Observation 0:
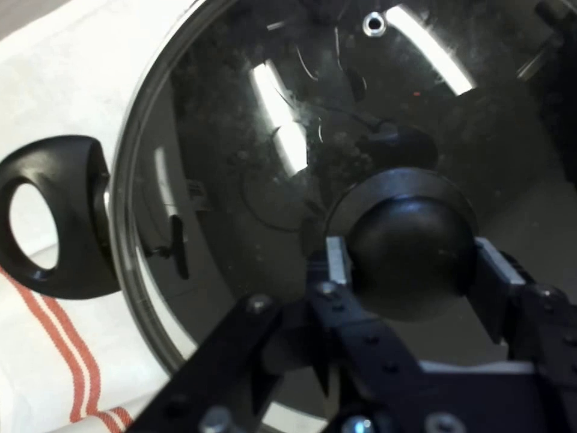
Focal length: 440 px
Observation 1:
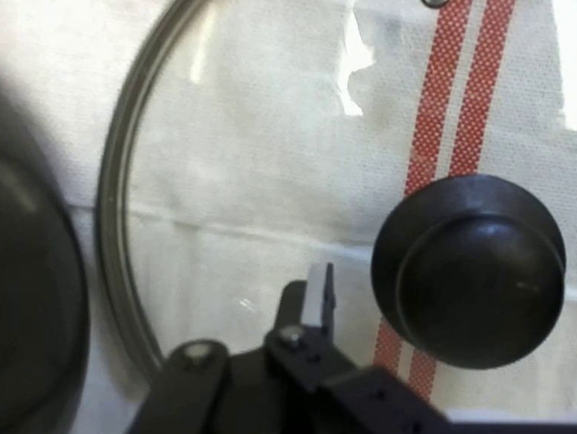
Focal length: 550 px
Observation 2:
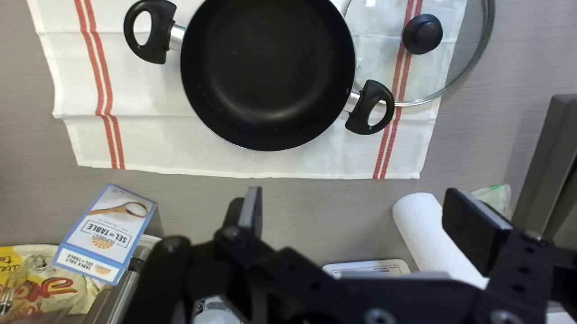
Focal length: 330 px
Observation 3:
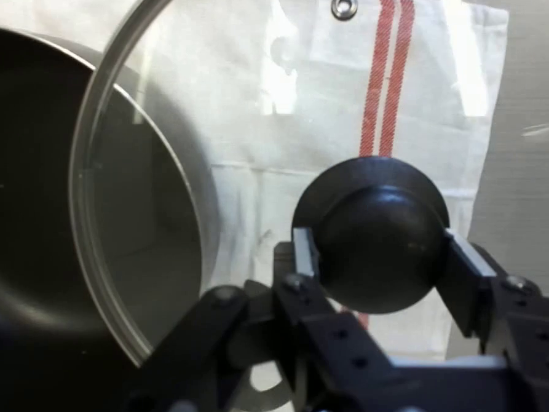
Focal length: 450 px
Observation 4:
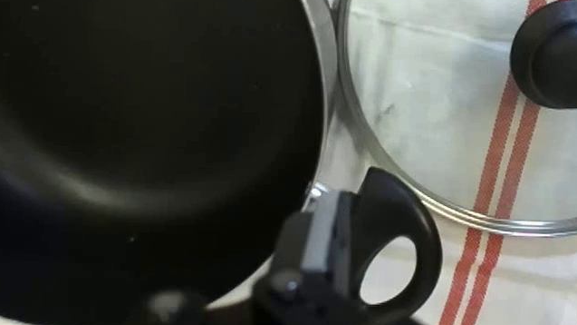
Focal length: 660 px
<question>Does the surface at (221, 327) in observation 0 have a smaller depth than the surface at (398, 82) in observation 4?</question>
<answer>yes</answer>
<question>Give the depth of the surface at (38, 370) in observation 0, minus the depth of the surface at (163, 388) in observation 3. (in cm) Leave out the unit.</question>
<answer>28.1</answer>
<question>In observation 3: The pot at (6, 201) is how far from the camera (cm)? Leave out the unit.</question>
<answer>36.4</answer>
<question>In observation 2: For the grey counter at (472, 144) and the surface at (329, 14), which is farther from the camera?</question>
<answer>grey counter at (472, 144)</answer>
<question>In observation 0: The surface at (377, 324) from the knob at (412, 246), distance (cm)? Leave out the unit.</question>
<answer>5.4</answer>
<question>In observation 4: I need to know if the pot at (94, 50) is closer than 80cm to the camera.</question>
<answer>yes</answer>
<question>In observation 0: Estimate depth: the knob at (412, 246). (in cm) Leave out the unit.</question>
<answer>14.8</answer>
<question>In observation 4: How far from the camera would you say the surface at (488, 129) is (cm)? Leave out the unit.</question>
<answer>38.8</answer>
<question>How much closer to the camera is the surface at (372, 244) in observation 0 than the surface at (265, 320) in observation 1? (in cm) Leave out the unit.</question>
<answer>6.1</answer>
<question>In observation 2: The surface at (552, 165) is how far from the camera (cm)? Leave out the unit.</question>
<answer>62.3</answer>
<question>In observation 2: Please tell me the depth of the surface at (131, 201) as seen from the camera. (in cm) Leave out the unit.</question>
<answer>64.1</answer>
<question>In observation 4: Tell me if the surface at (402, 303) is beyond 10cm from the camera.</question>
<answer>yes</answer>
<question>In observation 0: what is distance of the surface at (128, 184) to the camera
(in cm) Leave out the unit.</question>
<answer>20.4</answer>
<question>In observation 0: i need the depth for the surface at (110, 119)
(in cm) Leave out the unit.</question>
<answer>30.9</answer>
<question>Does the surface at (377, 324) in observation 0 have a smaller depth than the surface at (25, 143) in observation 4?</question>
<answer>yes</answer>
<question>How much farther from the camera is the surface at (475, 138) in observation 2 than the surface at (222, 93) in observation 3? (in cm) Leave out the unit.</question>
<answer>31.0</answer>
